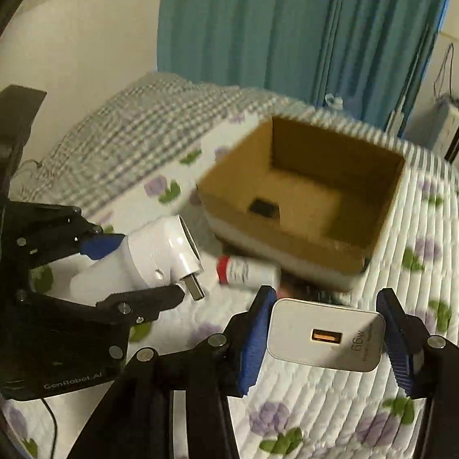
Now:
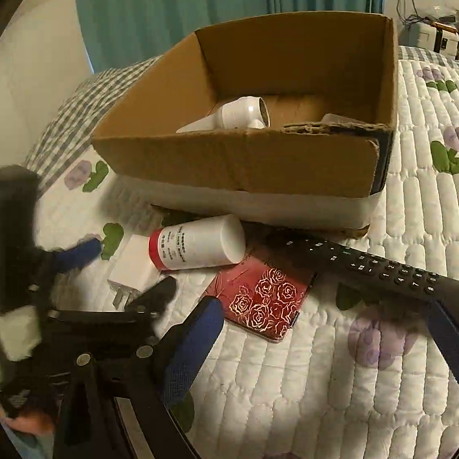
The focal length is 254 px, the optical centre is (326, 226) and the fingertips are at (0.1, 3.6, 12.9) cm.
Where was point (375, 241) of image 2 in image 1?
[354, 298]
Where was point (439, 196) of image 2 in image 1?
[398, 284]
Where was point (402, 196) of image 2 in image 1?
[376, 279]
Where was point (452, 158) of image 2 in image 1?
[415, 260]
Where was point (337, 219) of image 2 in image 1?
[337, 283]
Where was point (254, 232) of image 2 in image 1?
[287, 277]
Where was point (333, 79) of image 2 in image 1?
[356, 179]
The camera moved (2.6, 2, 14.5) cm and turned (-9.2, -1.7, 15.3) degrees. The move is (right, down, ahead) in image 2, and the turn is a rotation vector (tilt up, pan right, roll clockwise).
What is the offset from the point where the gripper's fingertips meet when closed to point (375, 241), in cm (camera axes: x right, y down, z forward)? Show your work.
In image 1: (354, 298)
Lens distortion: small
With the camera's turn undone = (354, 298) rotated by (9.2, 1.7, -15.3) degrees = (373, 246)
Shift in y = 246 - 241 = 5 px, too small to triangulate
Estimated depth ~ 19.4 cm
Right of the camera = (x - centre x) * depth / focal length = (375 - 326) * 19.4 / 254 = 3.7 cm
Down from the camera = (y - centre y) * depth / focal length = (241 - 226) * 19.4 / 254 = 1.1 cm
Offset = (right, down, depth) - fingertips = (3.7, 1.1, 19.4) - (0.1, 3.6, 12.9) = (3.6, -2.5, 6.5) cm
Between the fingers? no
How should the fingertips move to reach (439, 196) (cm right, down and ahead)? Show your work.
In image 1: (398, 284)
Lens distortion: too large to triangulate
Estimated depth ~ 19.3 cm
Right of the camera ~ 9.3 cm
Down from the camera ~ -2.5 cm
Offset = (right, down, depth) - fingertips = (9.3, -2.5, 19.3) - (0.1, 3.6, 12.9) = (9.2, -6.1, 6.4) cm
Between the fingers? no
